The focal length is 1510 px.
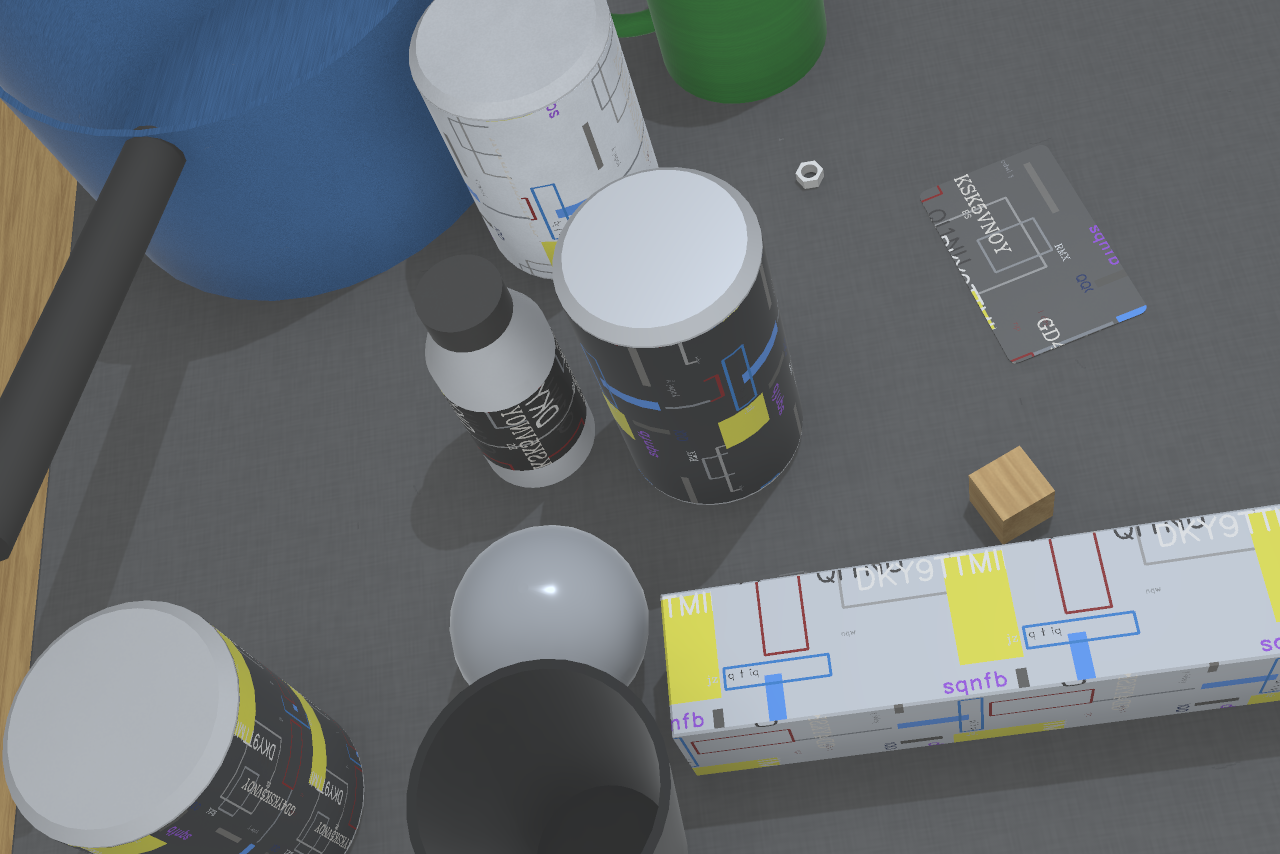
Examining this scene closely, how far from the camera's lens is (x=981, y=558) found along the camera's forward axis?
1.557ft

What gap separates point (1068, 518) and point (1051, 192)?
13.7 centimetres

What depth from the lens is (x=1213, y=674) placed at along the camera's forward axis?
453 millimetres

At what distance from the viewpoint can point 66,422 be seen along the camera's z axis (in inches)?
18.75

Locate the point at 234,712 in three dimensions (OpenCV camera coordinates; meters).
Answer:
(-0.117, 0.082, 0.436)

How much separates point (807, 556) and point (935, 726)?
0.083m

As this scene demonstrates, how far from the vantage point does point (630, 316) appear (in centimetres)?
45.3

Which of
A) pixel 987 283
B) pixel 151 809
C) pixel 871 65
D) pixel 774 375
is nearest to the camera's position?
pixel 151 809

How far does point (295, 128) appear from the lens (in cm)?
54.9

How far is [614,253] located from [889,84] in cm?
21.6

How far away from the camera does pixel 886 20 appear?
64.3cm

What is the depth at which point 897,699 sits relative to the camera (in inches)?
18.08

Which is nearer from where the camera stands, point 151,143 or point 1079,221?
point 151,143

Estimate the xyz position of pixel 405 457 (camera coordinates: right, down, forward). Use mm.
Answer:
(-91, 12, 590)

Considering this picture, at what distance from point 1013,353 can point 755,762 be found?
17.9 cm

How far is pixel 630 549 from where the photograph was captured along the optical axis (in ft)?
1.813

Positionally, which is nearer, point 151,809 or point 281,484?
point 151,809

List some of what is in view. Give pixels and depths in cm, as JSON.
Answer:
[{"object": "nut", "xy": [809, 168], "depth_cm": 61.2}, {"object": "ball", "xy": [549, 605], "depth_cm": 47.7}]
